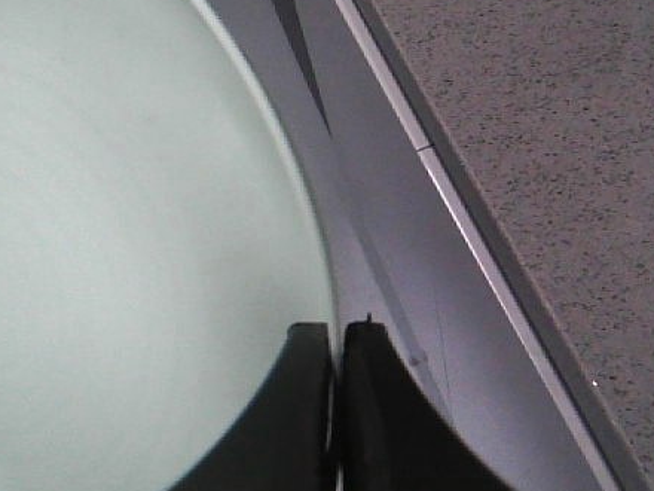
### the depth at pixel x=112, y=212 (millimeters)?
152 millimeters

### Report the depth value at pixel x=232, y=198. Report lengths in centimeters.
14.4 centimeters

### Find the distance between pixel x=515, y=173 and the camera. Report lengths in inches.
15.9 inches

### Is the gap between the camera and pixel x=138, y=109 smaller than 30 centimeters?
Yes

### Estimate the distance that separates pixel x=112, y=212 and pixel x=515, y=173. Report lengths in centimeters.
29.5 centimeters

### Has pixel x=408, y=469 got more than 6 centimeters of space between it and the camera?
Yes

